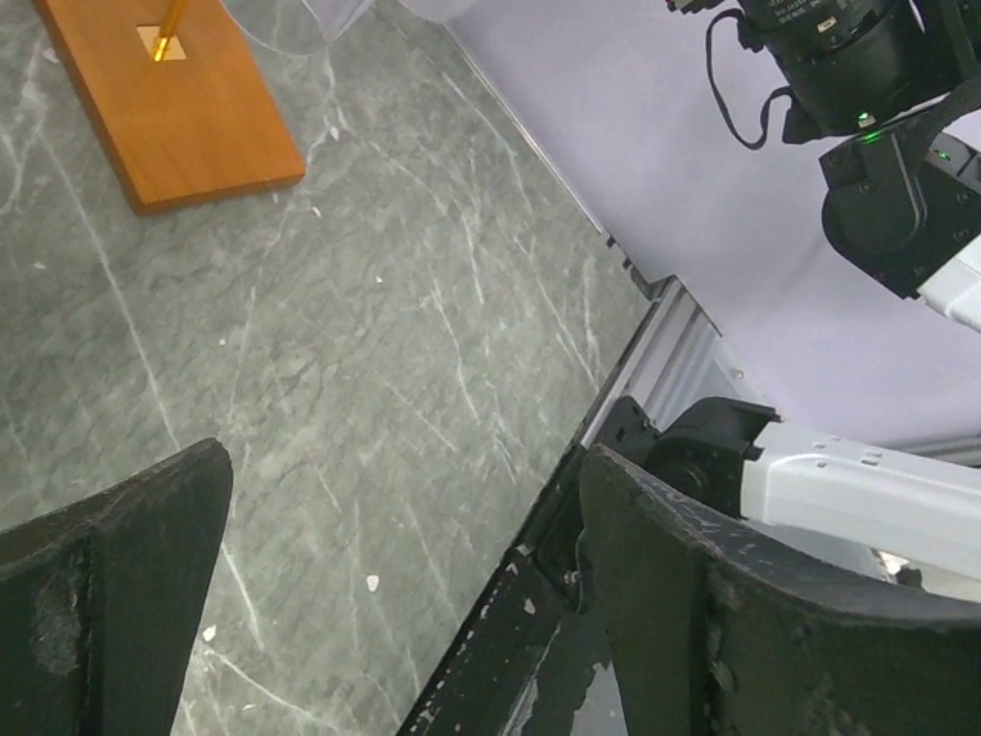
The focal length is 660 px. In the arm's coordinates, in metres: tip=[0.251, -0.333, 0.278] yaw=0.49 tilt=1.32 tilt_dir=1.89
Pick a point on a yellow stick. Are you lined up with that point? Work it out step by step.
Yellow stick: pixel (167, 29)
Where the gripper would land if lowered straight down: (144, 554)
Error right in the picture: about -0.047 m, ignoring height (the point only appears right of the landing spot because of the viewpoint)
Error up in the picture: about 0.315 m
Picture right, in the arm's axes = (cos(yaw), sin(yaw)) = (cos(0.49), sin(0.49)) = (0.882, 0.471)
Picture up, in the arm's axes = (-sin(yaw), cos(yaw)) = (-0.471, 0.882)
Move = error right * picture right + error up * picture up = -0.047 * (0.882, 0.471) + 0.315 * (-0.471, 0.882) = (-0.190, 0.256) m
Target = tip + move = (0.251, -0.333) + (-0.190, 0.256) = (0.061, -0.077) m
Length of the move = sqrt((-0.190)^2 + 0.256^2) = 0.319 m
Lined up (within 0.02 m)? 0.319 >= 0.02, so no
